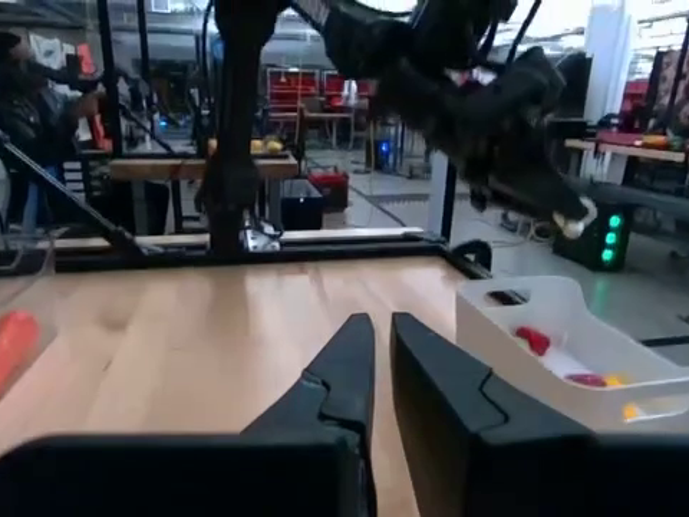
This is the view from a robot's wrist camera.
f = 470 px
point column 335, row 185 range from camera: 163 in.
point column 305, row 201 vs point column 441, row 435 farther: Point column 305, row 201.
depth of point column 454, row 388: 3 in.
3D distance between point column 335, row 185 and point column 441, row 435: 163 in.
